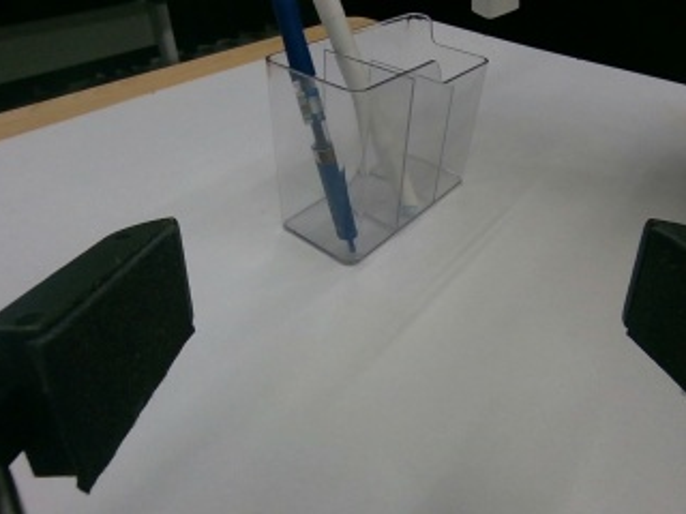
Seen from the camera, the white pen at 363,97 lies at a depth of 201 mm.
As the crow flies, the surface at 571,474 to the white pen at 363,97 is 176 mm.
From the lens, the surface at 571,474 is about 176 mm away.
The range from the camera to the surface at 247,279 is 258 mm.
